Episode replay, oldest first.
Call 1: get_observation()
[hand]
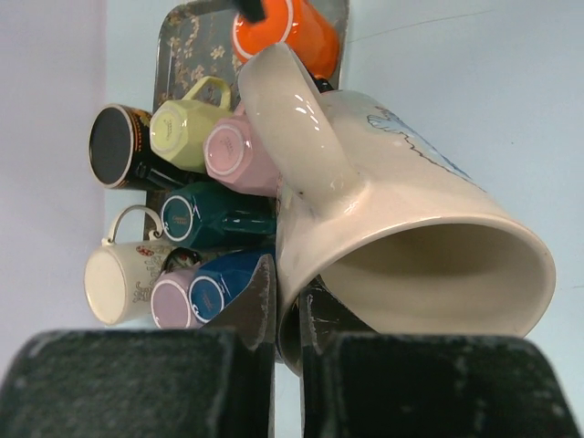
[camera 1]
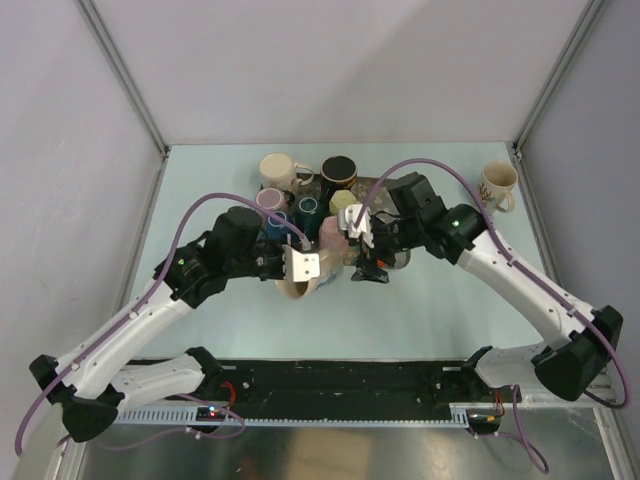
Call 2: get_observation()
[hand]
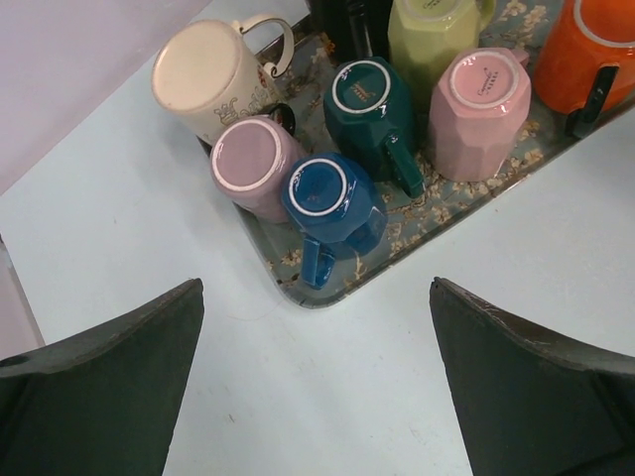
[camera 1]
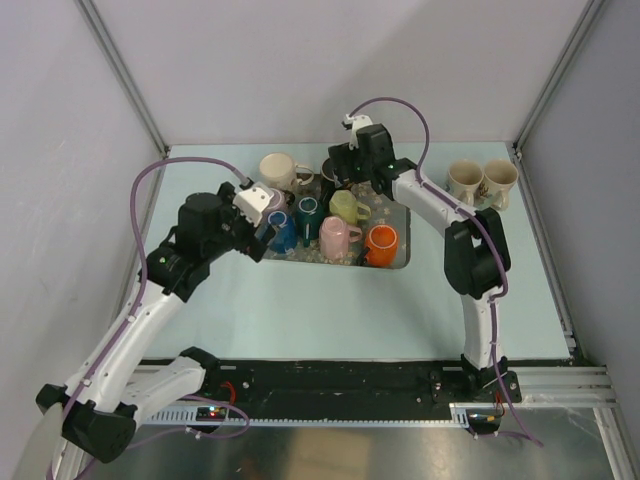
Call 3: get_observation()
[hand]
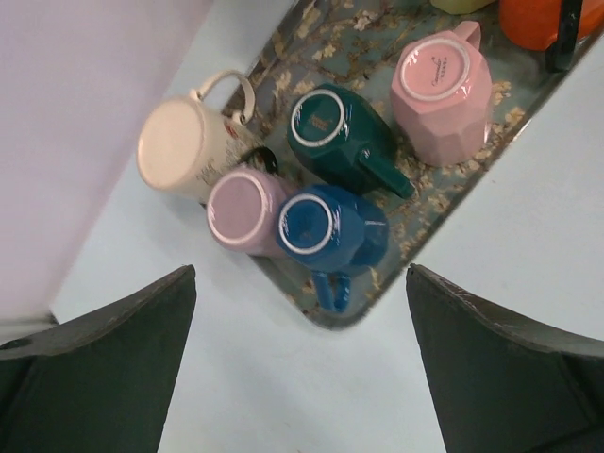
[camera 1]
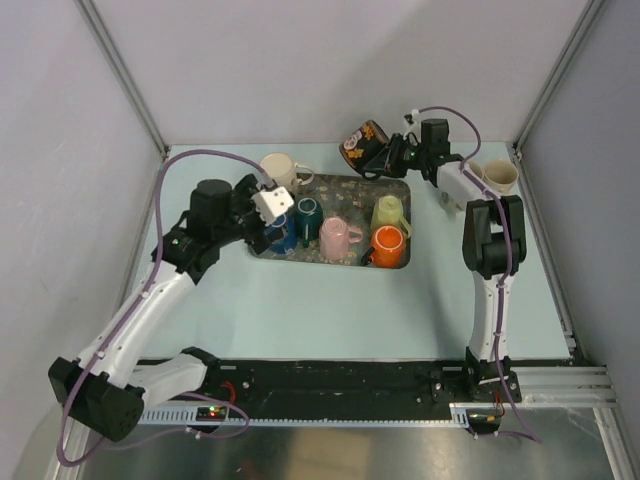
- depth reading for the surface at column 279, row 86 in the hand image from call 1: 3.8 in
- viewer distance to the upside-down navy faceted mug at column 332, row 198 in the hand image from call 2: 11.7 in
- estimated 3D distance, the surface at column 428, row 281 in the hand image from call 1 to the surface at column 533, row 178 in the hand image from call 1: 8.3 in
